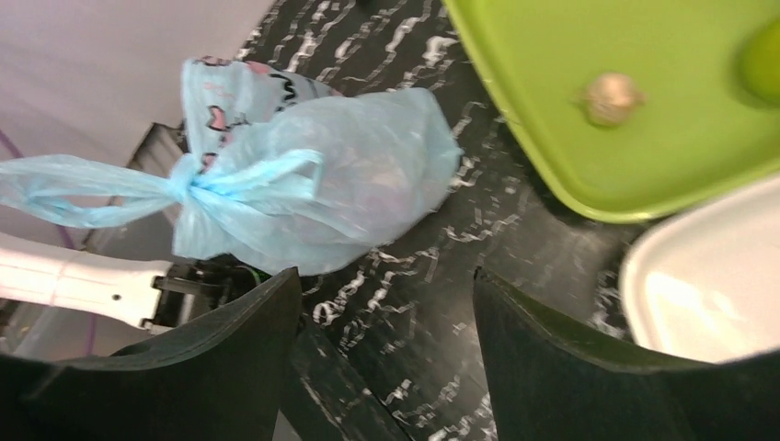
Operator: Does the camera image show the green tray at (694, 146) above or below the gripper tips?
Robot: Above
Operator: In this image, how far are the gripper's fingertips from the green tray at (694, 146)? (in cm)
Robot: Approximately 38.2cm
